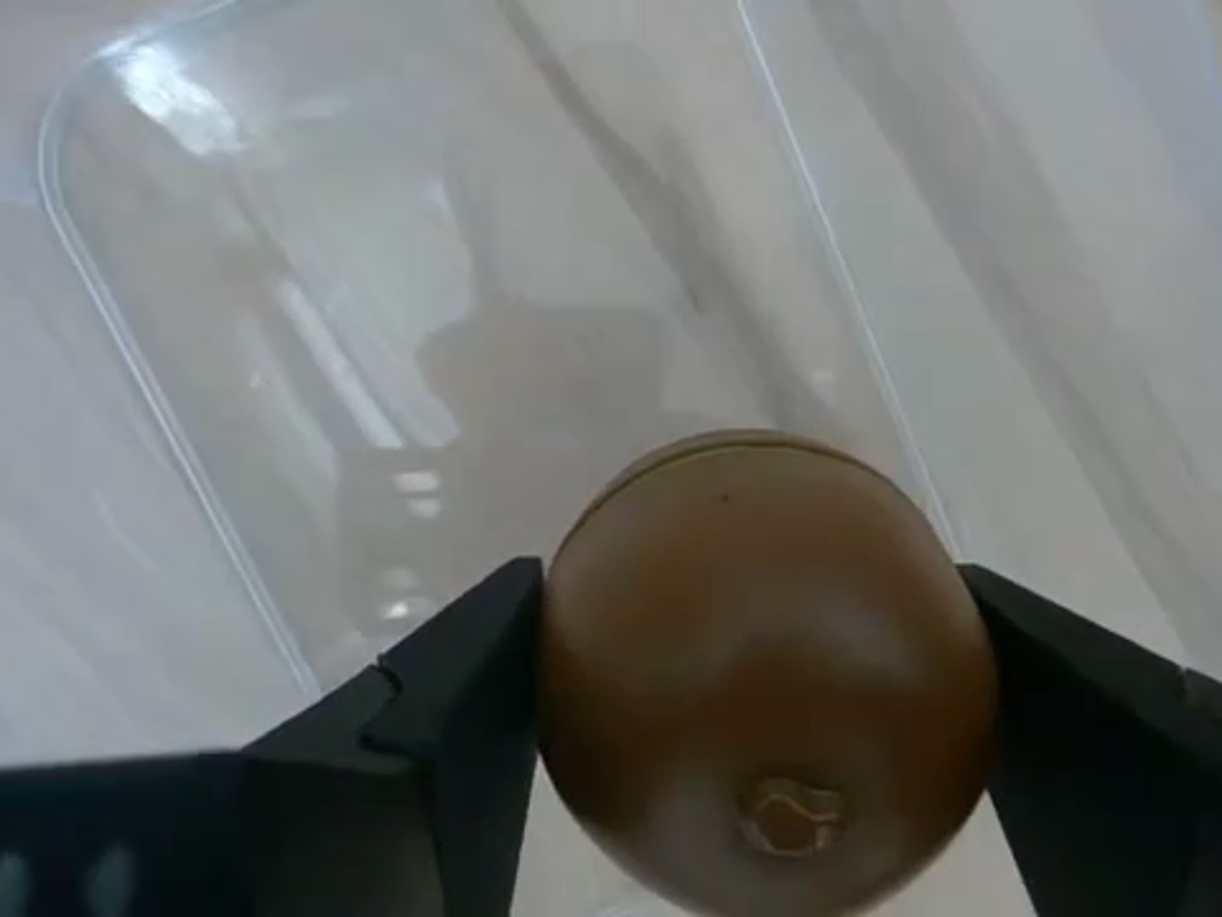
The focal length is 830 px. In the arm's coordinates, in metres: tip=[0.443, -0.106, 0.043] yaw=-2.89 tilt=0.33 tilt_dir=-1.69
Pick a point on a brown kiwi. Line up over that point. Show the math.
Brown kiwi: pixel (765, 663)
Where the gripper would land: (770, 611)
Error right in the image ≈ -0.007 m
Error up in the image ≈ 0.002 m
Image right, in the arm's axes = (cos(yaw), sin(yaw)) = (cos(-2.89), sin(-2.89)) = (-0.969, -0.249)
Image up, in the arm's axes = (-sin(yaw), cos(yaw)) = (0.249, -0.969)
Move = error right * image right + error up * image up = -0.007 * (-0.969, -0.249) + 0.002 * (0.249, -0.969) = (0.007, 0.000) m
Target = tip + move = (0.443, -0.106) + (0.007, 0.000) = (0.450, -0.106) m
Distance to move = sqrt(0.007^2 + 0.000^2) = 0.007 m
Lined up already (within 0.02 m)? 0.007 < 0.02, so yes
